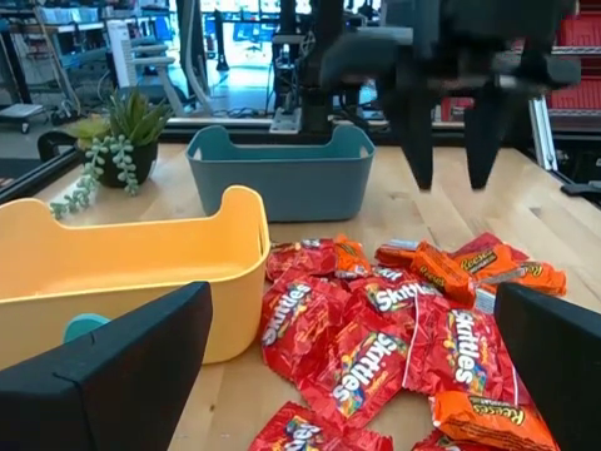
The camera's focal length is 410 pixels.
Operator: Could you tell me the width of the red candy packet at (347, 390)?
Options: 2.9 cm | 4.9 cm | 1.8 cm
Robot: 4.9 cm
Operator: How long is the red candy packet at (347, 390) at its longest point?
Options: 29.2 cm | 55.5 cm | 15.3 cm | 8.1 cm
Robot: 8.1 cm
Operator: How much distance lies between the red candy packet at (347, 390) and the teal bin at (308, 179), point to point?
Options: 37.7 cm | 60.7 cm | 97.9 cm | 23.4 cm
Robot: 23.4 cm
